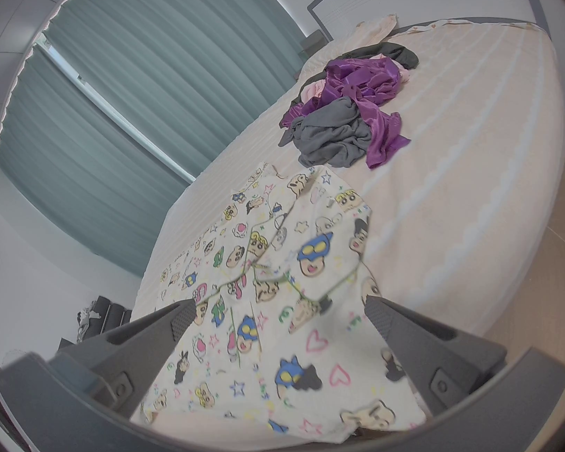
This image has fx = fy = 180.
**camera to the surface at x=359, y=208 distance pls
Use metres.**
Around 0.218 metres.

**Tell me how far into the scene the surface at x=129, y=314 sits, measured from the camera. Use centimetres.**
The camera is 148.9 centimetres from the surface at x=129, y=314.

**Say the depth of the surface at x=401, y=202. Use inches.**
The surface at x=401, y=202 sits about 7.4 inches away.

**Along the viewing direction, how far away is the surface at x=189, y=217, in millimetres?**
The depth is 733 millimetres.

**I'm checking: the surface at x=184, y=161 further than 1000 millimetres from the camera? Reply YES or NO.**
YES

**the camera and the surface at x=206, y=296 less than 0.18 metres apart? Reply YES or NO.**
NO

